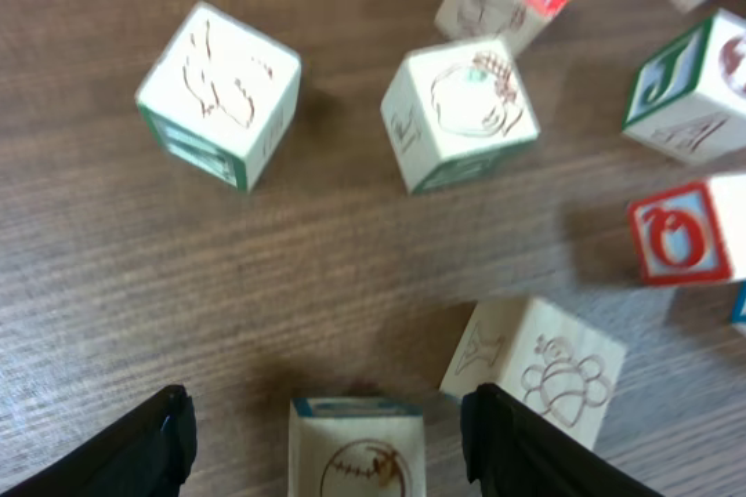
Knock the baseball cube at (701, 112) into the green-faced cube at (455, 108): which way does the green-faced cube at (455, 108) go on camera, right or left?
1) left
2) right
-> 1
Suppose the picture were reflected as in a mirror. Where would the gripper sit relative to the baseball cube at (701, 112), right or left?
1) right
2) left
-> 1
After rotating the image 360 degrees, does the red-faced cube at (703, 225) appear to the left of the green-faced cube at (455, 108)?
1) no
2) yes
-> 1
